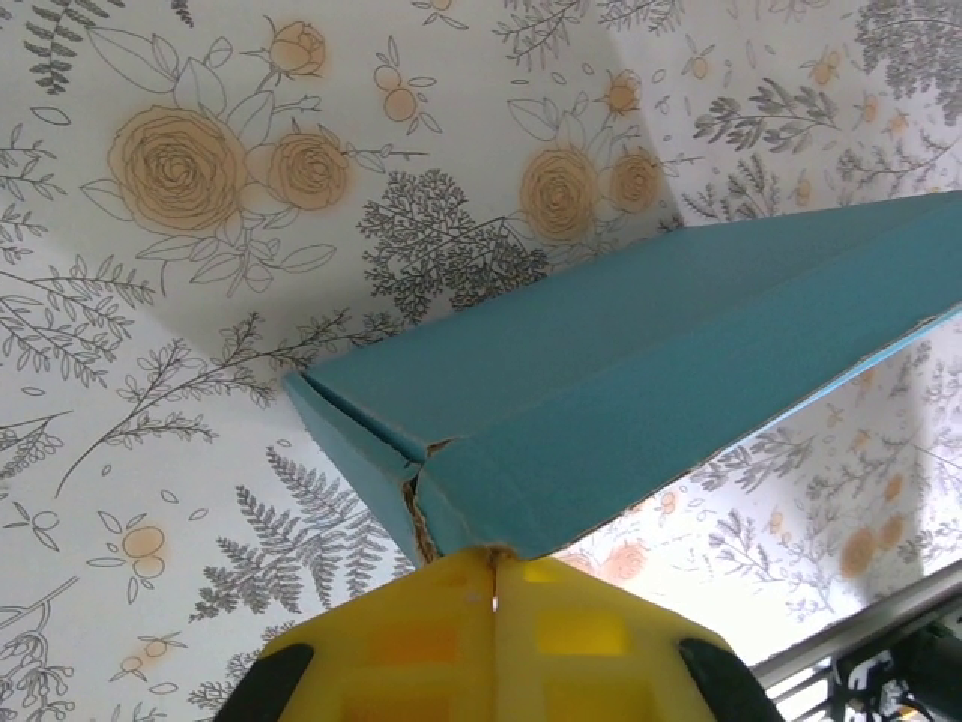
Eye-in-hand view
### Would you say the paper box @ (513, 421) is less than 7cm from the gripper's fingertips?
Yes

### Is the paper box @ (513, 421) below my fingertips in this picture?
No

